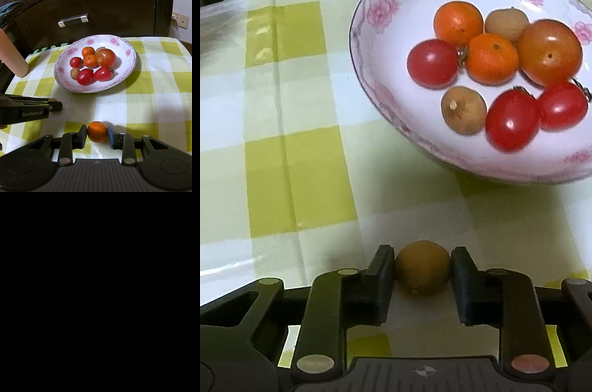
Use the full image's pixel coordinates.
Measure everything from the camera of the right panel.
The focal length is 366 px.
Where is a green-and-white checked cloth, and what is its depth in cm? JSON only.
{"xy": [230, 155], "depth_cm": 17.8}
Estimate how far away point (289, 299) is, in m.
0.093
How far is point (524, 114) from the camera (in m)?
0.180
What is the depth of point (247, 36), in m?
0.215
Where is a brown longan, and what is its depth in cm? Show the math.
Location: (423, 266)
Endpoints: (422, 240), (422, 296)
Apparent size = 296 − 240 = 56 px
Real size ≈ 2.3 cm
Distance from the camera = focal length × real size ÷ apparent size = 366 × 2.3 ÷ 56 = 15.0 cm
